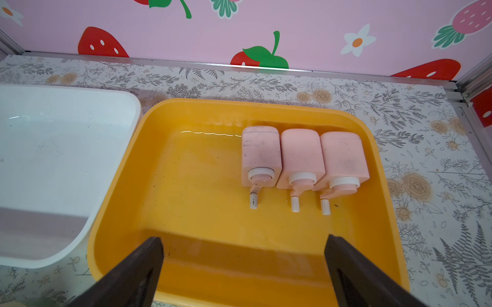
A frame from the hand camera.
- What's the move from fingertips to the yellow tray at x=245, y=257, per gripper axis?
- right by 0.2 cm / down by 15.3 cm / forward by 9.7 cm
